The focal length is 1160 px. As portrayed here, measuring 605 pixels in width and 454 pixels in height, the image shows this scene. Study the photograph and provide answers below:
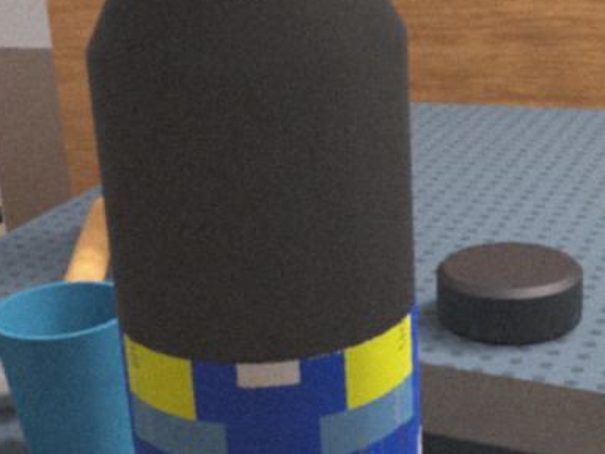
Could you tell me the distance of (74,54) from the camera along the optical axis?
194.3cm

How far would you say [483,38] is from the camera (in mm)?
1191

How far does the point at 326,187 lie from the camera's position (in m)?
0.292

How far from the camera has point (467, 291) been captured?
0.660 metres

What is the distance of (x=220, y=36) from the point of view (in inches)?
10.98

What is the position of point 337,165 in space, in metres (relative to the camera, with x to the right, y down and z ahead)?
(0.009, -0.015, 0.292)

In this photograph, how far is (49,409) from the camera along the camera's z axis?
528 mm

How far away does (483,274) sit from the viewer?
67.5cm

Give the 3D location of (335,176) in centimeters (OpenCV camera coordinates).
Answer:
(0.8, -1.3, 29.2)

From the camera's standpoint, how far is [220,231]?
291 mm

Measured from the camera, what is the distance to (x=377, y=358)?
316 millimetres
